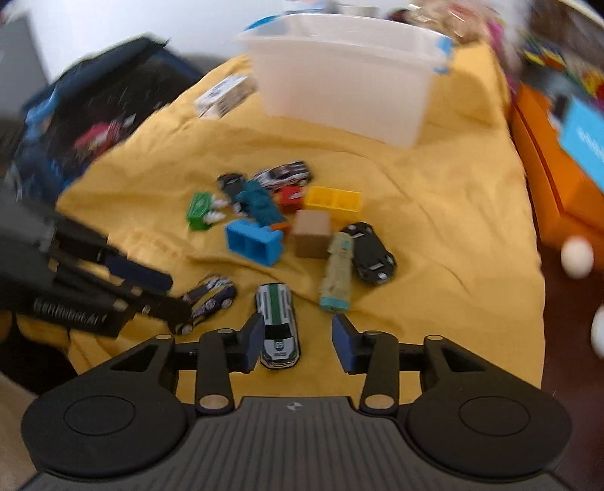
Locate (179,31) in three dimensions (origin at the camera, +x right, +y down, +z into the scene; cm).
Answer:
(-49.0, -89.8, 78.4)

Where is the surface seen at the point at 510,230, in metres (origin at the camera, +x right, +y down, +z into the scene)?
(0.221, -0.026, 0.237)

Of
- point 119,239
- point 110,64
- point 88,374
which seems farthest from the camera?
point 110,64

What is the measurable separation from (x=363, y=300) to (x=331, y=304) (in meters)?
0.028

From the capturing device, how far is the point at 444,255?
22.6 centimetres

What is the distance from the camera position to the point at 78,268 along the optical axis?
0.369ft

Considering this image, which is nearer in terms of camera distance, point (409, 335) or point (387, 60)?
point (409, 335)

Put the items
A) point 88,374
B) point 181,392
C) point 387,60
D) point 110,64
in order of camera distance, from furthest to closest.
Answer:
point 110,64, point 387,60, point 181,392, point 88,374

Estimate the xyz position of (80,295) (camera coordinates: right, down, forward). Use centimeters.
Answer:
(-10.1, 1.9, 9.9)

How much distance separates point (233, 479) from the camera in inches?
1.38

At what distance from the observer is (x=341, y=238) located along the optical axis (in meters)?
0.217

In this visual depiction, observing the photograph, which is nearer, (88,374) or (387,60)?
(88,374)

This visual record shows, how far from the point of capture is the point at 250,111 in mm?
408

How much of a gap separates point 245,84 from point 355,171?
12.19 inches

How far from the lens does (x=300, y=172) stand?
292 mm

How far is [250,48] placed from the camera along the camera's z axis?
0.298 meters

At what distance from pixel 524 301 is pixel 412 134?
9.36 inches

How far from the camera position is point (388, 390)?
0.061 metres

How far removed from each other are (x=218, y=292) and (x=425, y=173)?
25.4 centimetres

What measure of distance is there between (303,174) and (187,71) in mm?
738

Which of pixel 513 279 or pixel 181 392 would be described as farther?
pixel 513 279

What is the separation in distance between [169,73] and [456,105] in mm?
870

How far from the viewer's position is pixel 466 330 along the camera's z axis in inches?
7.26
